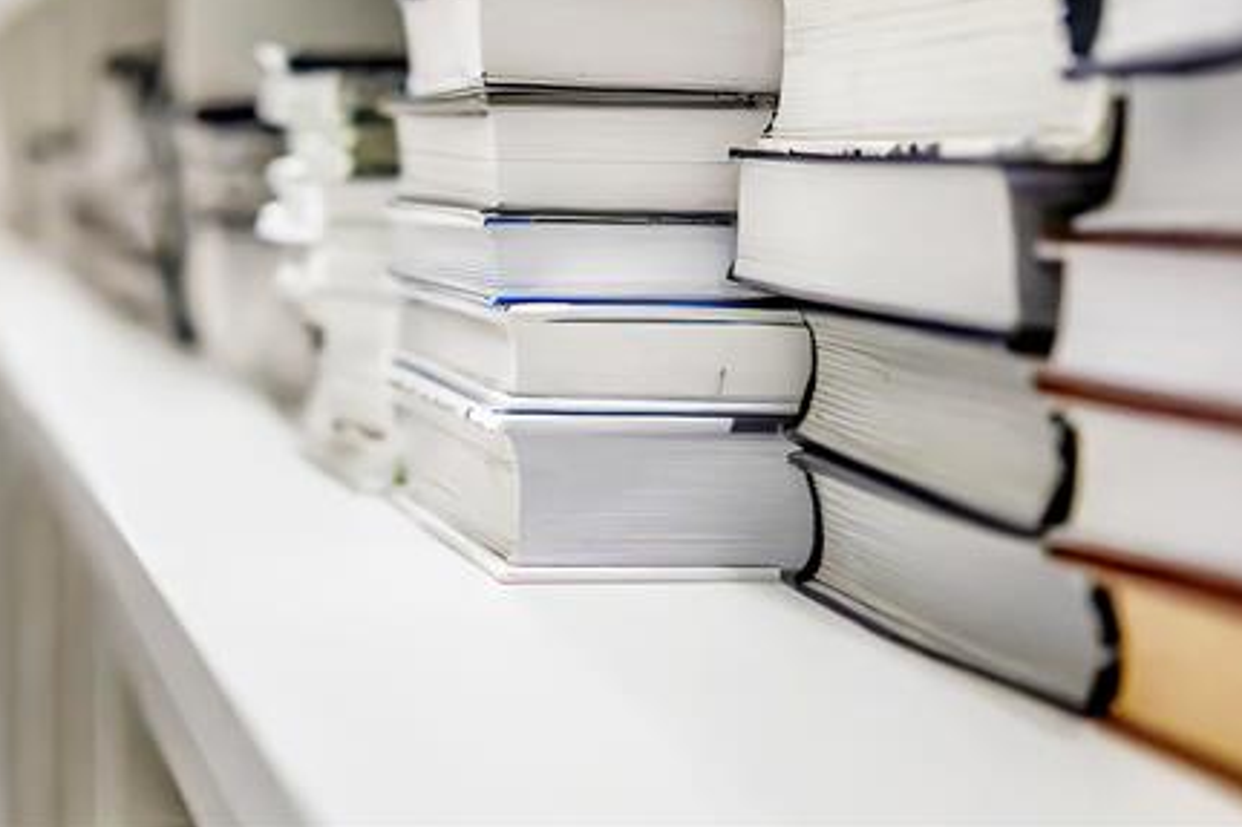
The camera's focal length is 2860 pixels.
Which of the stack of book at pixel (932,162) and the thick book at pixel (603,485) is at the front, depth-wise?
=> The stack of book
